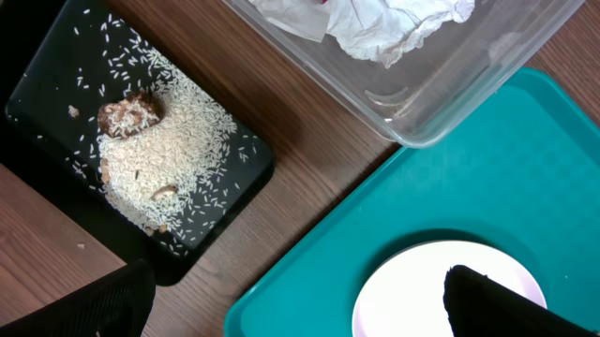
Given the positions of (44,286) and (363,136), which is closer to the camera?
(363,136)

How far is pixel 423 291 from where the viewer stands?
318 millimetres

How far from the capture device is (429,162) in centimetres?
29.7

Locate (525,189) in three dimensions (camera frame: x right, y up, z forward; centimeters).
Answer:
(22.0, -1.9, 29.4)

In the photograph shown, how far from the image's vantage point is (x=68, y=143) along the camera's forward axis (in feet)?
1.054

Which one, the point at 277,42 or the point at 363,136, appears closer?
the point at 277,42

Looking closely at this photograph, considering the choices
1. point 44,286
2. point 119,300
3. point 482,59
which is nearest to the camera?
point 119,300

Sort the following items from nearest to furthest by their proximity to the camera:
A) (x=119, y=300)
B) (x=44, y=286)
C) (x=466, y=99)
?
(x=119, y=300)
(x=466, y=99)
(x=44, y=286)

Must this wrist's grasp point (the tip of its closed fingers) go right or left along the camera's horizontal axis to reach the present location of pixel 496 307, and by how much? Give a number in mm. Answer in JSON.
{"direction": "right", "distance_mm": 47}

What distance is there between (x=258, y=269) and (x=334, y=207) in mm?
110

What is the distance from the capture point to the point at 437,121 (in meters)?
0.192

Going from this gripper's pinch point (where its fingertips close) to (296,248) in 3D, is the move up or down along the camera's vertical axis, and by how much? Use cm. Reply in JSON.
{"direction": "down", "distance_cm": 4.9}

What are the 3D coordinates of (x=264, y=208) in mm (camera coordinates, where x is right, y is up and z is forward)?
(-38, -41, 322)

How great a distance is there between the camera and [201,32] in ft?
0.960

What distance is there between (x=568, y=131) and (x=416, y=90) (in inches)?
5.76

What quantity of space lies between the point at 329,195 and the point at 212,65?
17.4cm

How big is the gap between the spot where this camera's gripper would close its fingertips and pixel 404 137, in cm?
13.0

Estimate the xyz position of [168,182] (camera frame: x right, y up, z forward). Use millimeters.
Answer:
(-139, -13, 318)

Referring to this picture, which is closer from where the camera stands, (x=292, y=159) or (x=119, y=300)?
(x=119, y=300)

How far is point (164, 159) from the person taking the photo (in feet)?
1.029

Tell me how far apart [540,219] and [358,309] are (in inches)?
8.05

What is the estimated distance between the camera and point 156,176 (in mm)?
318

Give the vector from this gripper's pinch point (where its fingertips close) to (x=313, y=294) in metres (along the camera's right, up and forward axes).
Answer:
(0.015, -0.104, 0.240)

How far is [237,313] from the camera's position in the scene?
0.342 meters

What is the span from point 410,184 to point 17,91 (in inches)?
16.41

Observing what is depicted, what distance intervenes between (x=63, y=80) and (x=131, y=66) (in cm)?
7.7

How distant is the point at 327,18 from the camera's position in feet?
0.768
